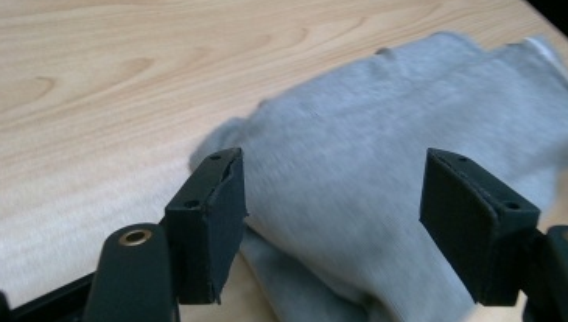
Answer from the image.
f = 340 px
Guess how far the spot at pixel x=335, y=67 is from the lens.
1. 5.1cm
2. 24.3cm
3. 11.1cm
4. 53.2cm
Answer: 2
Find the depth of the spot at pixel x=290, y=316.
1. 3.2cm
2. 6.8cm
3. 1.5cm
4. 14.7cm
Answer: 4
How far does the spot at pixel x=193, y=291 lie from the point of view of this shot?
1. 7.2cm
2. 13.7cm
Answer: 1
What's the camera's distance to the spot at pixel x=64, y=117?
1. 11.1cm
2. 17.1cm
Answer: 2
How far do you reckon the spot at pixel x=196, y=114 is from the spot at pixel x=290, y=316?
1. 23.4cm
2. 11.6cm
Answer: 2
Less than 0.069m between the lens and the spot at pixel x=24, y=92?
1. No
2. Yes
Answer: 1
